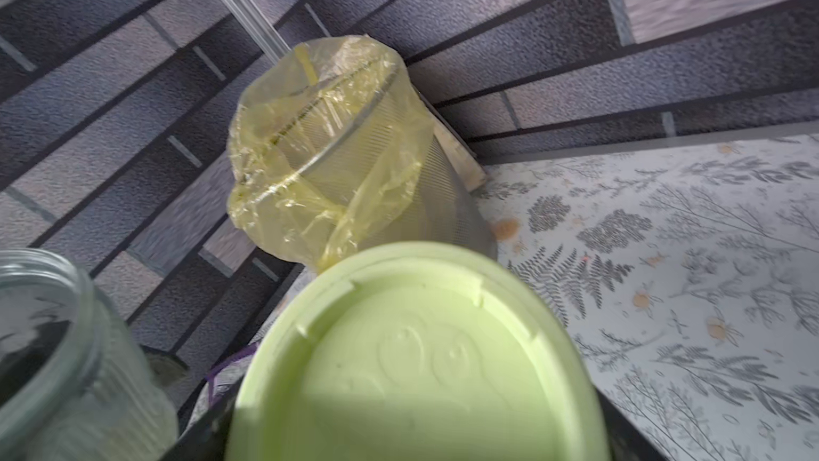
Test: the yellow bag at (310, 127) width greater than 0.3m?
A. Yes B. No
Answer: B
Depth to the yellow bag at (310, 127), please.
A. 0.91m B. 0.51m C. 0.28m
Answer: B
